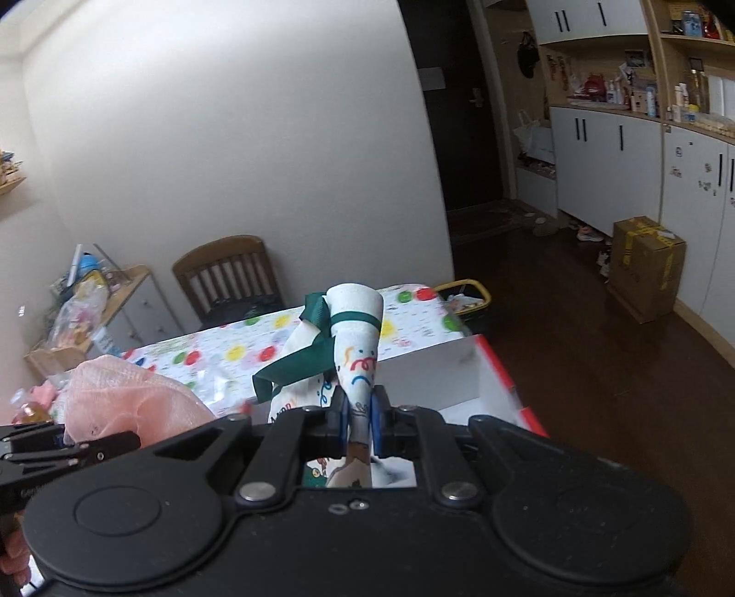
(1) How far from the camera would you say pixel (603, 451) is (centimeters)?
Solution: 92.1
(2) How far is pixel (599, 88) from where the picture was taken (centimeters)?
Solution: 148.8
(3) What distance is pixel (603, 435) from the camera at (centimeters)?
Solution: 97.2
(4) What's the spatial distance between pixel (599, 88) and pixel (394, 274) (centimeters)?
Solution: 197.8
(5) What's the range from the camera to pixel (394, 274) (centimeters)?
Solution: 147.3
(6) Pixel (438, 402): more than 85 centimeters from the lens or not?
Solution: no
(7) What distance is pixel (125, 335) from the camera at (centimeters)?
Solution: 103.1
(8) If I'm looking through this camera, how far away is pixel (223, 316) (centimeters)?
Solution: 129.6
